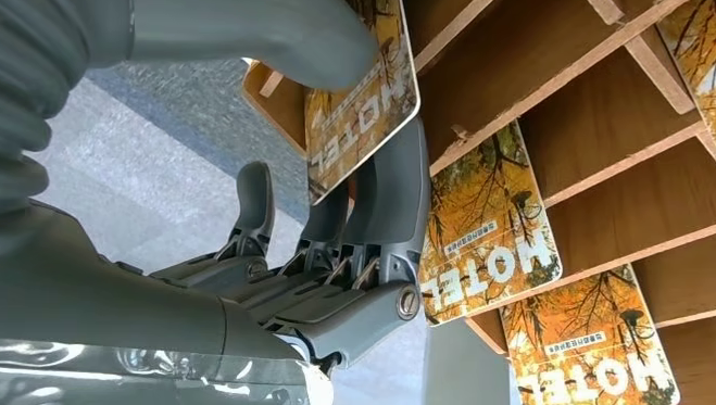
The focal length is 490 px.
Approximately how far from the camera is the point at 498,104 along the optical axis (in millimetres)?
123

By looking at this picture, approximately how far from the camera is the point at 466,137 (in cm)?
12.9

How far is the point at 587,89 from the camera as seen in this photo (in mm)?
132

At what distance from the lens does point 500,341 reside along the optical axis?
0.17 m

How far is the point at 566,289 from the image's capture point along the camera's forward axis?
15.9 cm

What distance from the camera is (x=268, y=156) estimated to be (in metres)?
1.26
